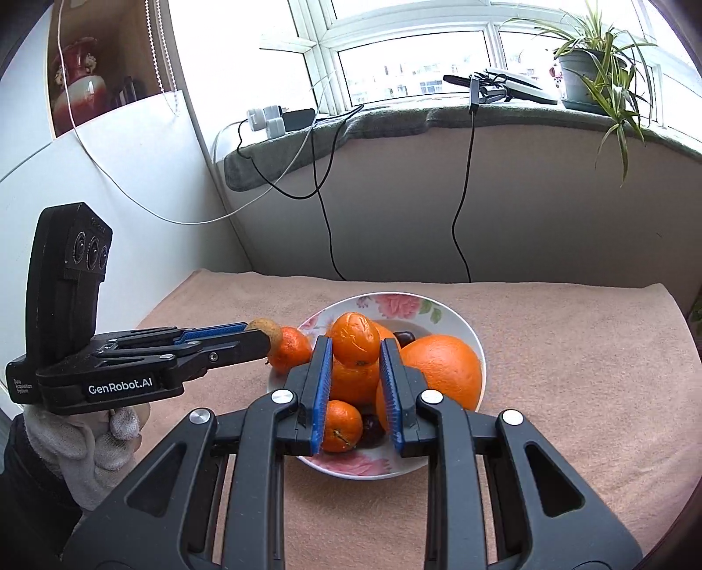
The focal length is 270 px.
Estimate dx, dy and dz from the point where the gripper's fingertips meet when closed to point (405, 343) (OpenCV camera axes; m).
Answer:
(0.045, 0.022, 0.097)

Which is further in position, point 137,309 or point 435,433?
point 137,309

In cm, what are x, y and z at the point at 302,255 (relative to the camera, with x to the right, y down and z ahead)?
(-10.4, -4.4, 55.7)

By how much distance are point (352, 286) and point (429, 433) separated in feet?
0.950

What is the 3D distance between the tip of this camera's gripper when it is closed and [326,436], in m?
0.073

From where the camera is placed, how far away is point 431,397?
76 mm

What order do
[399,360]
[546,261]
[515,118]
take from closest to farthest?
[399,360] < [515,118] < [546,261]

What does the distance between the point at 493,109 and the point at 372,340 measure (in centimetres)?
35.1

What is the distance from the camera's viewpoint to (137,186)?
358 millimetres

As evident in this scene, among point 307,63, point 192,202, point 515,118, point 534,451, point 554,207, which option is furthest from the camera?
point 307,63

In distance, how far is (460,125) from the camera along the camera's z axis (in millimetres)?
310

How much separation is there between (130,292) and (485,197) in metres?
0.617

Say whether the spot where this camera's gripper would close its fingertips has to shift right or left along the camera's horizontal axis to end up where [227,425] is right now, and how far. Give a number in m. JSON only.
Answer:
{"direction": "left", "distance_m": 0.039}

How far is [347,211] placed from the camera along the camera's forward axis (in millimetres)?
453

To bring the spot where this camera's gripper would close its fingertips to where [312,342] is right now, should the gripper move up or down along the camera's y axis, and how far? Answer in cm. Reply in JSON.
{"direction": "down", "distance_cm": 2.7}

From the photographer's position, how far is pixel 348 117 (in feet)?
1.226

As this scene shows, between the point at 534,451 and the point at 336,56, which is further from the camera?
the point at 336,56

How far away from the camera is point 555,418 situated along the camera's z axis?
14.5 centimetres

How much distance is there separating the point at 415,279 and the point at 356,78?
3.309 feet

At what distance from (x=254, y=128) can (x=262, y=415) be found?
52.5 centimetres

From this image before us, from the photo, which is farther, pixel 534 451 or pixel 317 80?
pixel 317 80

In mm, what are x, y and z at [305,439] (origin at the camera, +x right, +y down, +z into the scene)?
(-13, 45, 64)

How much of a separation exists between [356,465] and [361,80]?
4.212ft

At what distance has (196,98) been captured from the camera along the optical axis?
42.5 centimetres

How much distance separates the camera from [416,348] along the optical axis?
154 millimetres

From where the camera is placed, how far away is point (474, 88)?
282 mm

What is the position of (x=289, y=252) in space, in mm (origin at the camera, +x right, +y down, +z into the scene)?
(-136, -51, 569)
